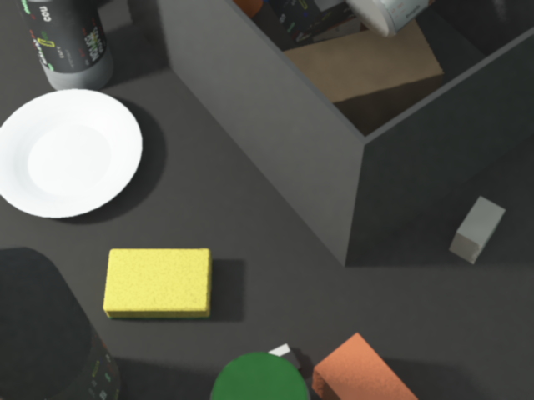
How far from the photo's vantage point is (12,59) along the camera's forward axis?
2.971 feet

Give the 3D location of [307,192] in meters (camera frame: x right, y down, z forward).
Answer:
(0.038, -0.007, 0.739)

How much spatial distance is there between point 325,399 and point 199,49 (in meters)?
0.357

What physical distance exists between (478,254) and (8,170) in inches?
19.18

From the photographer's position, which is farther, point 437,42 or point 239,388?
point 437,42

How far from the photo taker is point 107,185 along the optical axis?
0.807 meters

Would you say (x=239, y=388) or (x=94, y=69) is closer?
(x=239, y=388)

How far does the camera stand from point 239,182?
0.818 metres

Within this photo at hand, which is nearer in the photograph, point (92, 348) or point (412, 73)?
point (92, 348)

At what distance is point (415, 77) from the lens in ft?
2.473

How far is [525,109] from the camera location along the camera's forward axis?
2.495 ft

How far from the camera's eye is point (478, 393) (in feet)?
2.314

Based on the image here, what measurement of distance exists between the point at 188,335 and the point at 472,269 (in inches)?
11.20

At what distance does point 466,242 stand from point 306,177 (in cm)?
16.8

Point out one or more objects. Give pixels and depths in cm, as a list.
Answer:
- sponge [158,284]: 73.5 cm

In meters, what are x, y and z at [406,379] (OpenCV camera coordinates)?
(0.128, 0.165, 0.713)

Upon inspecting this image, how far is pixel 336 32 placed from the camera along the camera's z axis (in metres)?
0.901

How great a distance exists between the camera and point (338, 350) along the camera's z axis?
66.6 cm
